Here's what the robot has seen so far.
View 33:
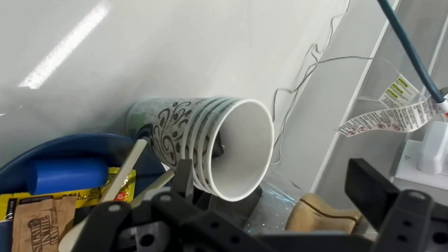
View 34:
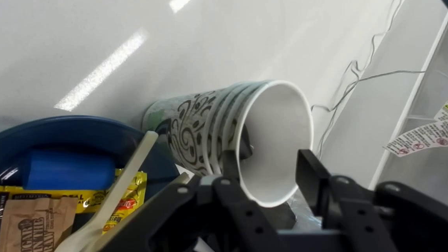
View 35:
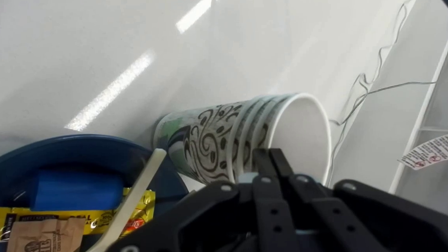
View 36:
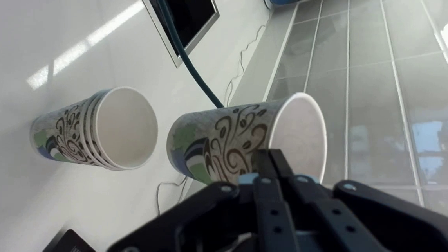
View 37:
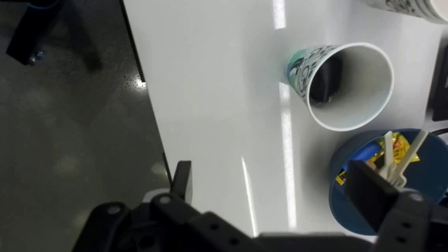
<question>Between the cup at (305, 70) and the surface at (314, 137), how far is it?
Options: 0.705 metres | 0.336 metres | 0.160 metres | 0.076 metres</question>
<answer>0.160 metres</answer>
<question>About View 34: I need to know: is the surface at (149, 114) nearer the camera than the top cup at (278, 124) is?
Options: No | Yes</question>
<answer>No</answer>
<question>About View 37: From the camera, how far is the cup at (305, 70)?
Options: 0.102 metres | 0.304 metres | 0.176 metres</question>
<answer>0.304 metres</answer>
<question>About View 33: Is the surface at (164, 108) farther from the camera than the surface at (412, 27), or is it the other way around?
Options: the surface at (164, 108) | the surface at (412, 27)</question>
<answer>the surface at (412, 27)</answer>
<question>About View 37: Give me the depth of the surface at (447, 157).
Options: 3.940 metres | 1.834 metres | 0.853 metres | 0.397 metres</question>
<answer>0.397 metres</answer>
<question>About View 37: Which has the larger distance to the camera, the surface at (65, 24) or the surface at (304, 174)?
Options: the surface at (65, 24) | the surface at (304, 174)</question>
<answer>the surface at (65, 24)</answer>
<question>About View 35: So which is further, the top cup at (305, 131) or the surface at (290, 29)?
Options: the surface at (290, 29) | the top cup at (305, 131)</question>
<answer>the surface at (290, 29)</answer>
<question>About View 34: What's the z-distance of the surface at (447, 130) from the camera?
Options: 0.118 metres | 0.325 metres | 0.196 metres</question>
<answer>0.325 metres</answer>
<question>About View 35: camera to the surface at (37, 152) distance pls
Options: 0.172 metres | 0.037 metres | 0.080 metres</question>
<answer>0.172 metres</answer>
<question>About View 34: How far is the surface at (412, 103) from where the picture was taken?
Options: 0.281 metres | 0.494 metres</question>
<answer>0.494 metres</answer>
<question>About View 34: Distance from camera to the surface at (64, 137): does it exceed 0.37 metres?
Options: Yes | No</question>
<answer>No</answer>
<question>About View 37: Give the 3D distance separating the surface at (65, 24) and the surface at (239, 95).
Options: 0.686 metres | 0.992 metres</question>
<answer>0.992 metres</answer>
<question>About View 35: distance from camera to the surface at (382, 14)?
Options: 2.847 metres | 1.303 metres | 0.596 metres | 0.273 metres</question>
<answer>0.596 metres</answer>
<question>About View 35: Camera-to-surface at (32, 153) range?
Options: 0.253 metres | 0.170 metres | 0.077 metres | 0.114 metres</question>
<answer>0.170 metres</answer>
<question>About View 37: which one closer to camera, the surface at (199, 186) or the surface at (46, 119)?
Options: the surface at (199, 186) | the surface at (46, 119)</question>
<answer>the surface at (199, 186)</answer>
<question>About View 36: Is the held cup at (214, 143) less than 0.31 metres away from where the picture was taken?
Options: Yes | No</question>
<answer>Yes</answer>
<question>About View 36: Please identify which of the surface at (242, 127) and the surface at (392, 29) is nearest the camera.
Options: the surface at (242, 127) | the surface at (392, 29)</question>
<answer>the surface at (242, 127)</answer>
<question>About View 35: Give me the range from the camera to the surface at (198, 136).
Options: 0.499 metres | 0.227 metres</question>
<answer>0.227 metres</answer>
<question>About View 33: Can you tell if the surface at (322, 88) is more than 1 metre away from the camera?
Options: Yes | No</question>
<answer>No</answer>
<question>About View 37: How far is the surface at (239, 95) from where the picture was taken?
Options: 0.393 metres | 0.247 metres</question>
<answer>0.393 metres</answer>
